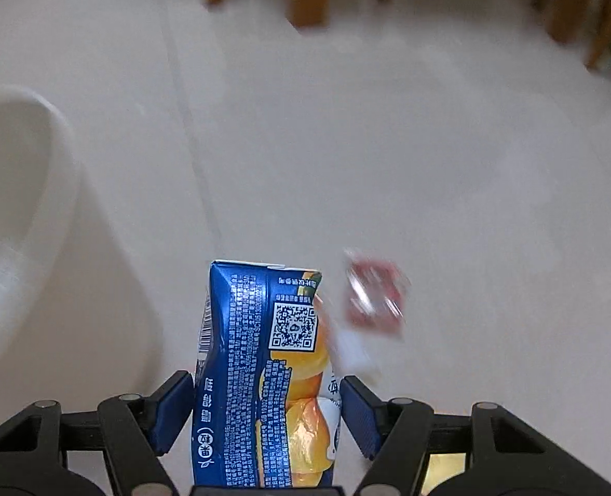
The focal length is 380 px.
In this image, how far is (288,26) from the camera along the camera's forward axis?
73.7 centimetres

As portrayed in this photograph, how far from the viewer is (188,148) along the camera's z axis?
540 millimetres

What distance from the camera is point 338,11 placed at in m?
0.793

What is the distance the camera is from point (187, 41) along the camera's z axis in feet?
2.235

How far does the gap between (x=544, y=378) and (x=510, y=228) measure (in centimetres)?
22.2

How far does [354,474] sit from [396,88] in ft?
2.022

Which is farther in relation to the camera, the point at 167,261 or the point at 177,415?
the point at 167,261

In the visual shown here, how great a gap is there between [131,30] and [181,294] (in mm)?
644

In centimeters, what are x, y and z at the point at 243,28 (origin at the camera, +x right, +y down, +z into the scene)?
(-11.6, -46.4, 72.0)

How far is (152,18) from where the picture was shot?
72.8 cm

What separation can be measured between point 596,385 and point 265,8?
952mm

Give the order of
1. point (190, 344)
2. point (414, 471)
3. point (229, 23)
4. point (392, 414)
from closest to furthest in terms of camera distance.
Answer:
1. point (414, 471)
2. point (392, 414)
3. point (190, 344)
4. point (229, 23)

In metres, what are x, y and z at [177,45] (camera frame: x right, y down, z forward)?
(-0.240, -0.410, 0.672)

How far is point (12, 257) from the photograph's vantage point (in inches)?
11.35

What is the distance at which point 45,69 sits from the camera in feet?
2.043

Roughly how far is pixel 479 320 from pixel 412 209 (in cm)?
17.3

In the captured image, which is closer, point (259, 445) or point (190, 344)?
point (259, 445)

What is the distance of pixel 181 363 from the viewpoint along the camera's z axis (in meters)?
0.393

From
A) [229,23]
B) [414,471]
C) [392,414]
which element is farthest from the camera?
[229,23]

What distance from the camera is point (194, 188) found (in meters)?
0.507

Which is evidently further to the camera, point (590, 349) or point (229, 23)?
point (229, 23)

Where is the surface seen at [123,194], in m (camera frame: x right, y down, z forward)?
(-0.247, -0.079, 0.492)

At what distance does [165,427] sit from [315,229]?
40.7 centimetres
